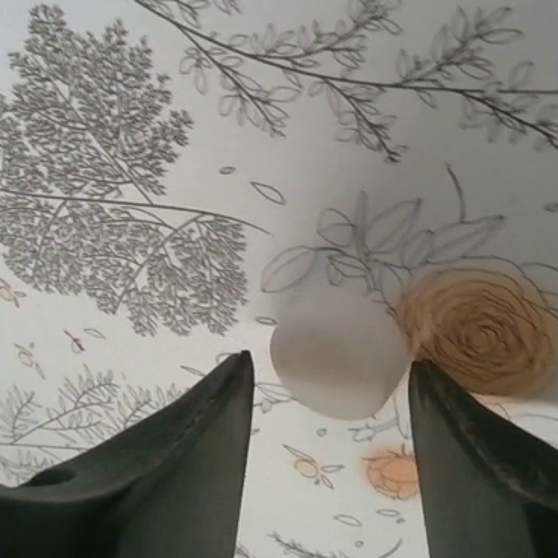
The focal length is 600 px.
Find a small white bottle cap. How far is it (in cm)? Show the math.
Pixel: (335, 352)
Edges: (279, 320), (397, 386)
Span in the image = sqrt((397 - 279)^2 + (386 - 320)^2) = 135 px
Physical span: about 3.4 cm
Distance = focal length * physical span / span in the image = 600 * 3.4 / 135 = 15.1 cm
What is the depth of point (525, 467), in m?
0.080
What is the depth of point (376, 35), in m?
0.112
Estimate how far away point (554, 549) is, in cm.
5.3
